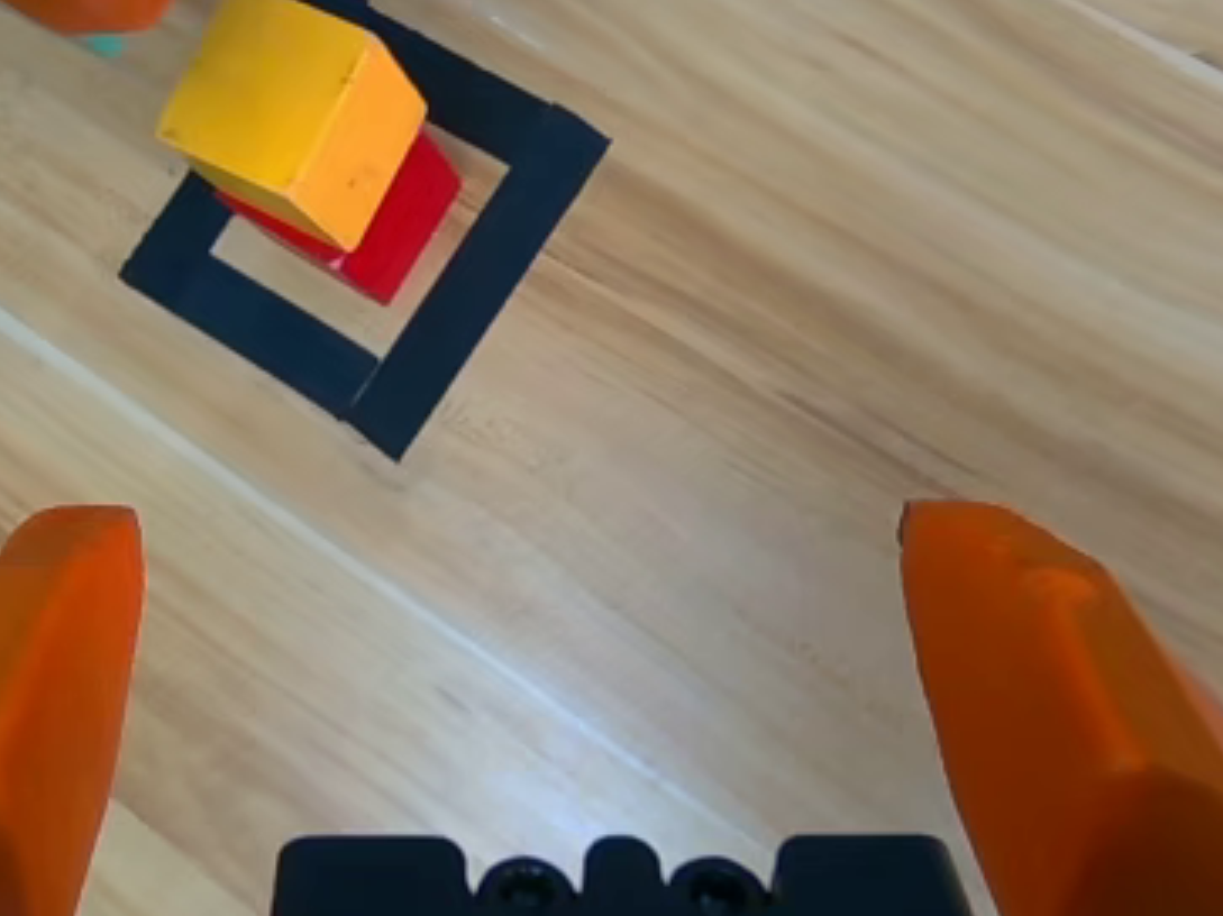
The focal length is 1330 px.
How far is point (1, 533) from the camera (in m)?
0.38
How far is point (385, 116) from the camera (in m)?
0.30
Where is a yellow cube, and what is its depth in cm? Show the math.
Pixel: (294, 109)
Edges: (194, 61), (399, 163)
Apparent size = √((399 − 194)² + (163 − 61)²) = 229 px
Actual size ≈ 5.0 cm
Distance from the camera = focal length × actual size ÷ apparent size = 1330 × 5.0 ÷ 229 = 29.0 cm
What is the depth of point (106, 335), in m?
0.38
